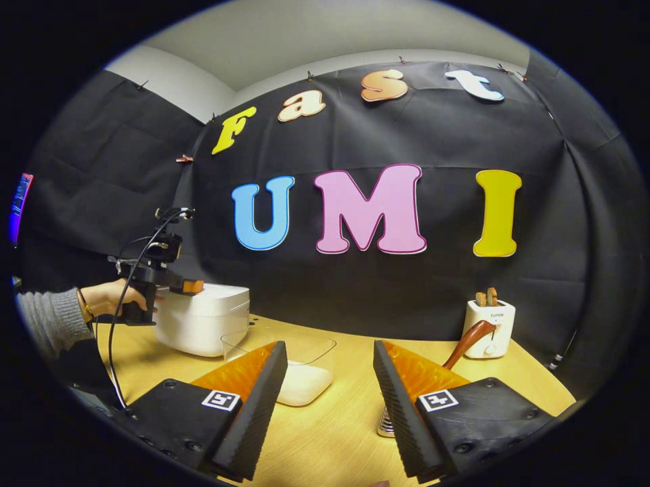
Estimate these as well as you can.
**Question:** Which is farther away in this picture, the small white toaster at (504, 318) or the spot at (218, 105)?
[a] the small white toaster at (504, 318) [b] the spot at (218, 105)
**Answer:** b

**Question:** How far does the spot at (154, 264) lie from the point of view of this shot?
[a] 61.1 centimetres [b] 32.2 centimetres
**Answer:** b

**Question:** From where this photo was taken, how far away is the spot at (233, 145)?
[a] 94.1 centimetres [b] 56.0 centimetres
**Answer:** a

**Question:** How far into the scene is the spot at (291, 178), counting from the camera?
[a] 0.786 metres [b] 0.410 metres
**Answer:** a

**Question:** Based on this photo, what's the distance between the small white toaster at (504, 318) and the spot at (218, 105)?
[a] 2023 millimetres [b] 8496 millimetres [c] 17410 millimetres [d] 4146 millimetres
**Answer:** a

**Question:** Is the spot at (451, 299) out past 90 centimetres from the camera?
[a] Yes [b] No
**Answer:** b

